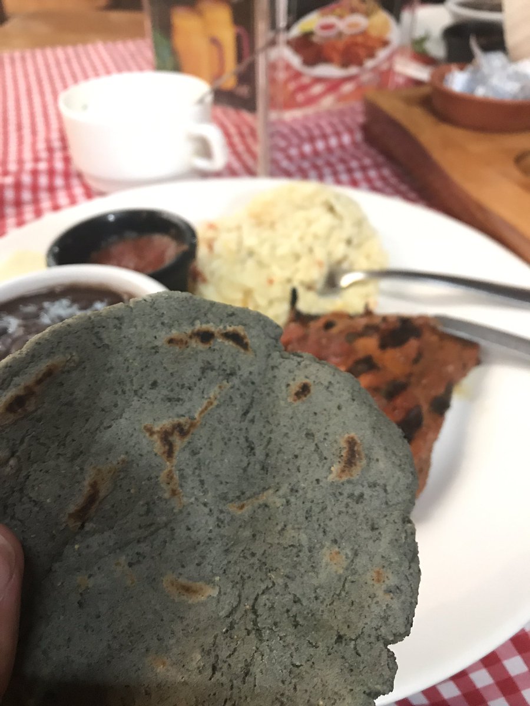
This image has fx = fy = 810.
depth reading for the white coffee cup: 0.47 metres
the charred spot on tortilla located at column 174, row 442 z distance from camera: 0.25 metres
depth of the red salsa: 0.42 metres
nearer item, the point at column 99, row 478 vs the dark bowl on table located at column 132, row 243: the point at column 99, row 478
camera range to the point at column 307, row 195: 0.45 metres
